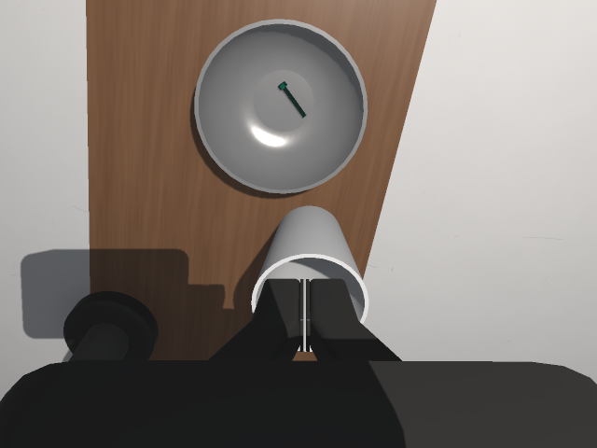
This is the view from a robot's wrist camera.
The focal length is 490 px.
Could you check if the bowl at (x=267, y=117) is closer to the camera than 20cm? Write 1 for yes and 0 for no. 0
Determine whether the bolt at (x=291, y=98) is positioned farther from the camera than point (x=305, y=251). Write 1 for yes and 0 for no. 1
Let me know the depth of the cup at (x=312, y=241). Reply in plain English. 35.5cm from the camera.
i need the depth for point (x=360, y=27)
Reply in plain English. It's roughly 37.7cm from the lens.
For this image, determine the depth of point (x=497, y=336). Reply in plain English. Its depth is about 50.0cm.
Compute the depth of point (x=63, y=12) in camera coordinates. Reply in plain English. 37.6cm, roughly.
i need the depth for point (x=92, y=312)
Reply in plain English. 47.0cm or so.
How far away from the viewer does point (x=522, y=245) sit? Reply in plain English. Estimated at 45.5cm.
